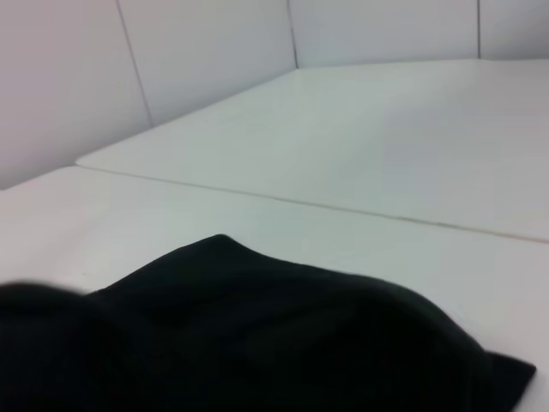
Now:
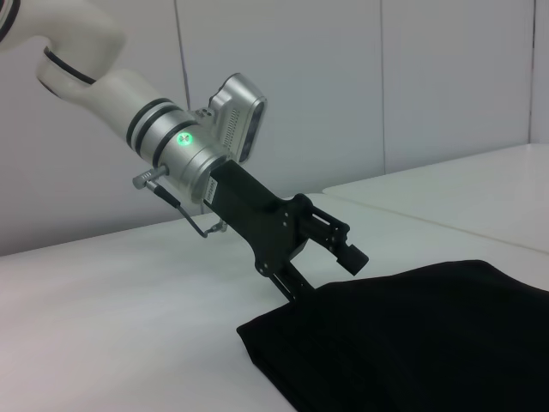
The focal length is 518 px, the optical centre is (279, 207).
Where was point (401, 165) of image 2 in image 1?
[168, 114]
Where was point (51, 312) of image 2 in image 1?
out of view
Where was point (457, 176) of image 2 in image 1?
[226, 118]
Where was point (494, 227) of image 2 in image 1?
[253, 178]
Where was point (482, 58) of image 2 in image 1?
out of view
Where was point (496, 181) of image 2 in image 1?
[263, 119]
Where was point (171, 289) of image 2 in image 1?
out of view
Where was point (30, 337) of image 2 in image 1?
out of view
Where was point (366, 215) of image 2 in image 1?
[120, 188]
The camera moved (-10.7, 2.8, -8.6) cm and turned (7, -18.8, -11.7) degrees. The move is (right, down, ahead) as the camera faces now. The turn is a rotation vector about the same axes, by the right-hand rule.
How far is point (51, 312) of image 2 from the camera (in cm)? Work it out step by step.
Match in image 1: out of view, so can't triangulate
Depth by eye ~ 51.1 cm
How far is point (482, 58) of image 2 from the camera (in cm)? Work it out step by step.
Match in image 1: out of view, so can't triangulate
Depth by eye ~ 109.1 cm
